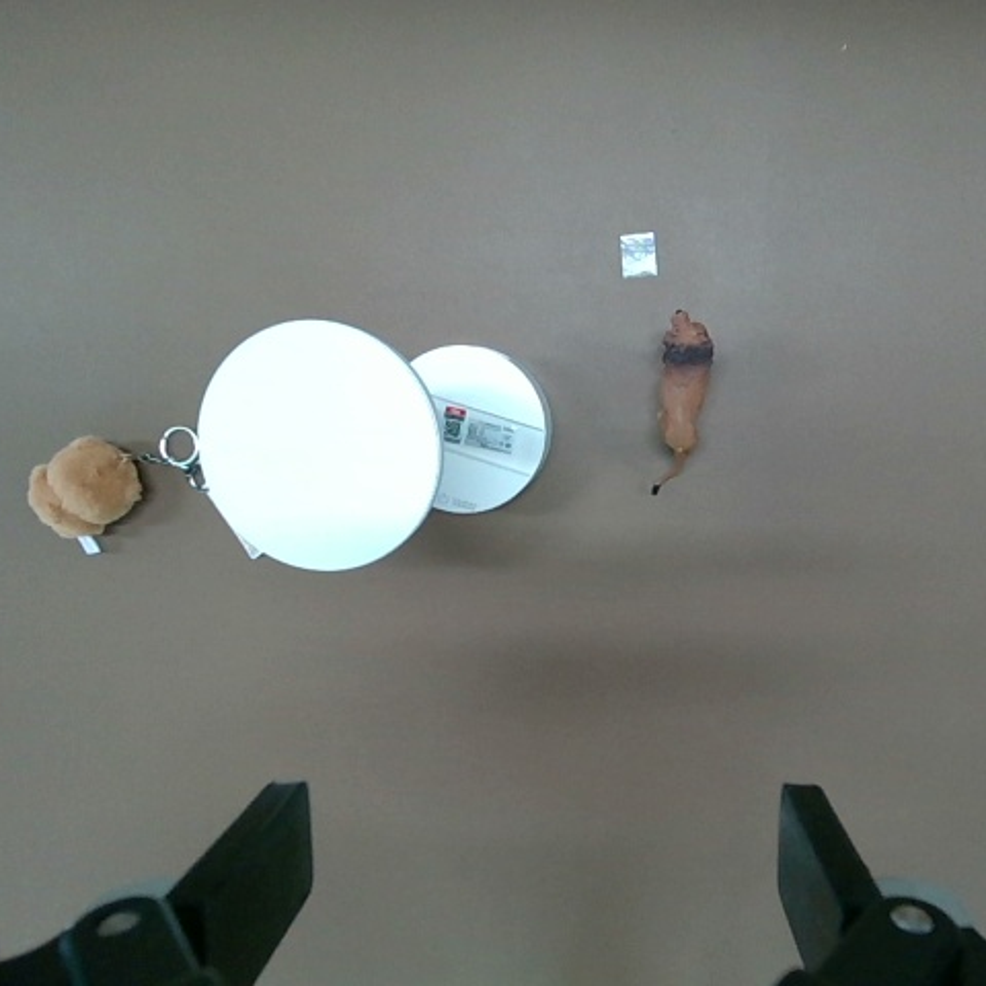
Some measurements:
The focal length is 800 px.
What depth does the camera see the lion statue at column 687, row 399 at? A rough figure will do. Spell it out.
fifty-three centimetres
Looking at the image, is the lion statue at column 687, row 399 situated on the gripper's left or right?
right
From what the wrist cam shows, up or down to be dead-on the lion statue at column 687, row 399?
up
